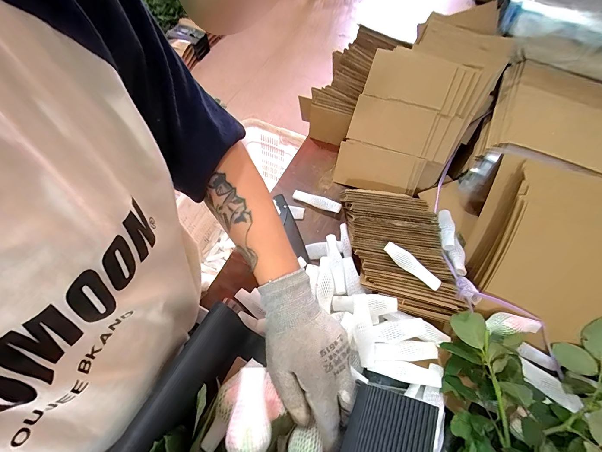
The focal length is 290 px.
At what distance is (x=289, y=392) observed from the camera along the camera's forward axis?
0.27m

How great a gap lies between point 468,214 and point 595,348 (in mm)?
252

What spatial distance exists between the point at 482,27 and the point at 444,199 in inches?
11.94

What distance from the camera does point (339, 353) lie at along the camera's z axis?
279 millimetres

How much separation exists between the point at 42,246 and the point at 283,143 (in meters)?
1.25

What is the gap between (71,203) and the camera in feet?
0.52

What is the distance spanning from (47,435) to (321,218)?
0.44 metres

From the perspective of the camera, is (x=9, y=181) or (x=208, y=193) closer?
(x=9, y=181)

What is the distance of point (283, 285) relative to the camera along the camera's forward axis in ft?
0.95

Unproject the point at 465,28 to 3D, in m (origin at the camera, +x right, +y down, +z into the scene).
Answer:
(0.298, -0.357, 0.527)

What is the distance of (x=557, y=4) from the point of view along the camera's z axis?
0.48 m

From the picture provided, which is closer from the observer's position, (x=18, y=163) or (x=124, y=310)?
(x=18, y=163)

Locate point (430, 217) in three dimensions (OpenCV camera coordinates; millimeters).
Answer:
(213, -14, 478)

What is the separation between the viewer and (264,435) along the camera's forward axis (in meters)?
0.23

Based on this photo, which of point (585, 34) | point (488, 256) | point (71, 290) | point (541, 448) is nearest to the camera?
point (71, 290)

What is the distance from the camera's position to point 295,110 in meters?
2.35

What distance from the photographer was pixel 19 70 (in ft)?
0.45

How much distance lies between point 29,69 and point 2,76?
0.01m

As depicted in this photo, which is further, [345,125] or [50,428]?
[345,125]

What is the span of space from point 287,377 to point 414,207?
0.34m

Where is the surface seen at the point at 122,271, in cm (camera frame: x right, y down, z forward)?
(-12.4, 3.2, 20.4)

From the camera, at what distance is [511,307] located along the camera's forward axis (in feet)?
1.35

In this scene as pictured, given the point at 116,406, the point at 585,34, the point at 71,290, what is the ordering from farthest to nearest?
the point at 585,34 > the point at 116,406 > the point at 71,290
